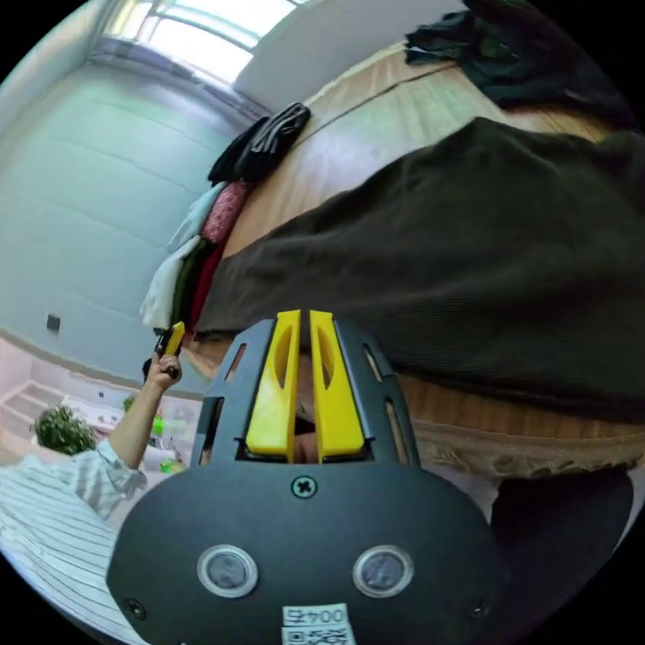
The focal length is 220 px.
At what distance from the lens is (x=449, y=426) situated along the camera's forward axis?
17.5cm

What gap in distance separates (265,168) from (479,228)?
3.136 ft

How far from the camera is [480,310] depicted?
161 mm

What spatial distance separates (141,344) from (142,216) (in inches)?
44.24

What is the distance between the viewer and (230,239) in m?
0.908

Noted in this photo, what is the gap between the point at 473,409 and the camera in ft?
0.541

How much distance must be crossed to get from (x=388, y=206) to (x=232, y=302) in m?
0.455

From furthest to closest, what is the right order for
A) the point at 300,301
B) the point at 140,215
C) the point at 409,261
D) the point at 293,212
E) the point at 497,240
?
the point at 140,215, the point at 293,212, the point at 300,301, the point at 409,261, the point at 497,240

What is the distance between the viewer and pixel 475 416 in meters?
0.161

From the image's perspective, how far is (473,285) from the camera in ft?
0.562

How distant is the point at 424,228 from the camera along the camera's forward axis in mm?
226

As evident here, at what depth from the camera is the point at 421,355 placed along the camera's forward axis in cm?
19.3

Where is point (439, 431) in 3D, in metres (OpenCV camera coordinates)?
(0.118, 0.107, 0.181)

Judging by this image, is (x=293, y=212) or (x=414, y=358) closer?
(x=414, y=358)

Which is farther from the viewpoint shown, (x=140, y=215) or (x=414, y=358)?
(x=140, y=215)

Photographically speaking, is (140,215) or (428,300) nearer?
(428,300)

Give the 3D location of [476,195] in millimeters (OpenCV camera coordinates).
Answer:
(179, -147, 188)

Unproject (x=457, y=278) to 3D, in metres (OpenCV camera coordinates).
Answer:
(0.131, -0.043, 0.185)

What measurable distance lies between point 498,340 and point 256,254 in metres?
0.513

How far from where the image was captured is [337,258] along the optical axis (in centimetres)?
31.0

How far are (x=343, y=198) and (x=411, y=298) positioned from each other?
0.235 m

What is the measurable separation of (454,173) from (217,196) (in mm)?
1078

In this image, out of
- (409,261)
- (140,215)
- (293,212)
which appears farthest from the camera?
(140,215)
